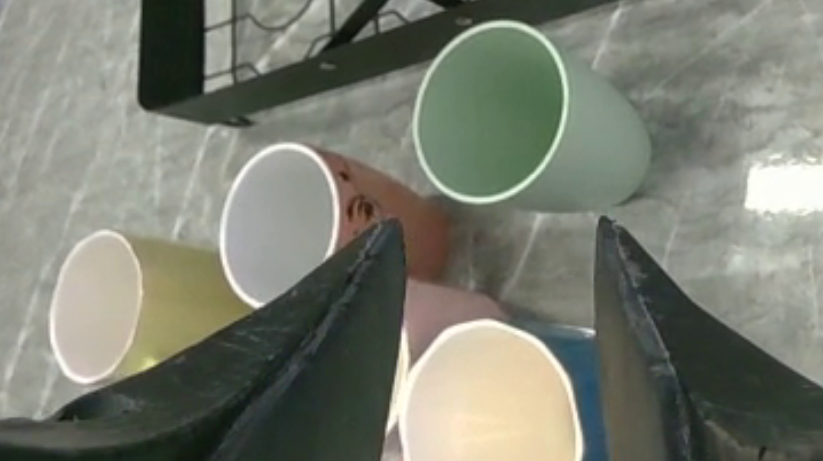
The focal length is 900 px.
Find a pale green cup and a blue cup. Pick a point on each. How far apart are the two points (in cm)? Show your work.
Pale green cup: at (521, 127), depth ≈ 42.9 cm
Blue cup: at (500, 425), depth ≈ 35.7 cm
Difference in the image plane ≈ 11.9 cm
Depth difference = 42.9 - 35.7 = 7.2 cm
Straight-line distance = √(difference in the image plane² + depth difference²) = √(11.9² + 7.2²) = 13.9 cm
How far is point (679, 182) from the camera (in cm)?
43.5
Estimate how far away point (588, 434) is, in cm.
31.6
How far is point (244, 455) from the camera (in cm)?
6.9
